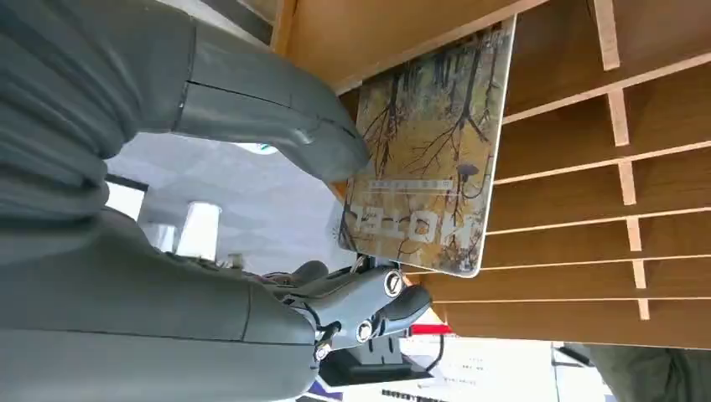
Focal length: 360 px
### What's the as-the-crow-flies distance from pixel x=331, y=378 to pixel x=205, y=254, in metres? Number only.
1.951

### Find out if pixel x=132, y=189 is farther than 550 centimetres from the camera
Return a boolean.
false

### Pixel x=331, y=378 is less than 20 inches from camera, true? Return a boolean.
false

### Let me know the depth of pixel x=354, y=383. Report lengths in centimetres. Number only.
106.4

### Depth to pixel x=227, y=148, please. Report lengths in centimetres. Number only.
191.9

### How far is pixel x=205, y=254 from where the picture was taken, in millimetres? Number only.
2690

